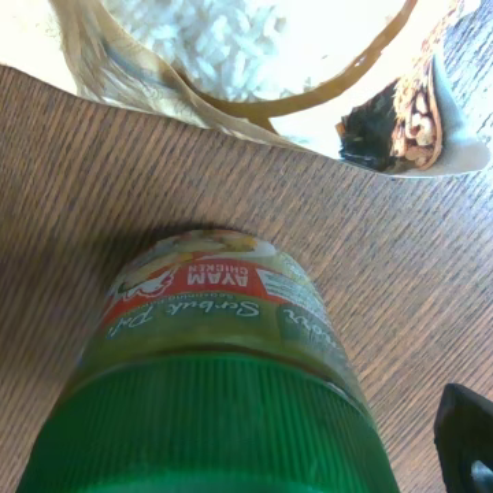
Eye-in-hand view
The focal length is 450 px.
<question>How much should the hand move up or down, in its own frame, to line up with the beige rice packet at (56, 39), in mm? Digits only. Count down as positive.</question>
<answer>-72</answer>
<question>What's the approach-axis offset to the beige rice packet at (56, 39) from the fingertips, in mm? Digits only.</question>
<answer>42</answer>
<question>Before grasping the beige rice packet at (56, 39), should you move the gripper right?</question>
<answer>No</answer>
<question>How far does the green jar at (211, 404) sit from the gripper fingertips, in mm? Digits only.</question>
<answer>36</answer>
